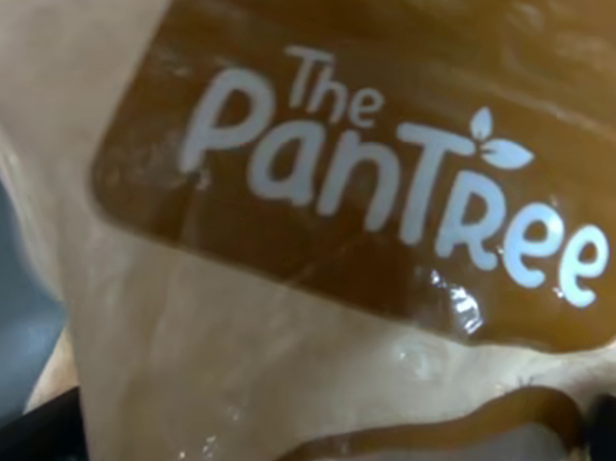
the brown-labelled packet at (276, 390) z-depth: 76 mm
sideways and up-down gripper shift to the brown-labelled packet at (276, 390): 9 mm to the left, then 18 mm up
